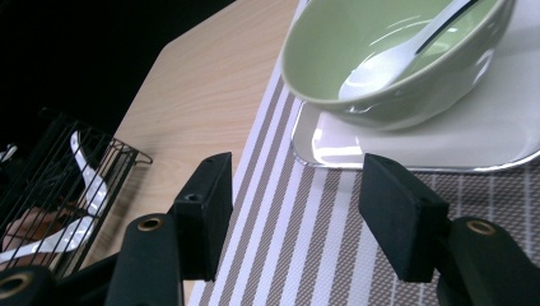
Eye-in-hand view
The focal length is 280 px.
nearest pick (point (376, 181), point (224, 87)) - point (376, 181)
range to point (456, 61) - 114 millimetres
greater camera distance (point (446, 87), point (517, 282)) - point (446, 87)
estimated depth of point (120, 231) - 387 millimetres
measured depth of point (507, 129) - 140 millimetres
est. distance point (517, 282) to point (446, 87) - 102 millimetres
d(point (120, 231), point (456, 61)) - 423 millimetres
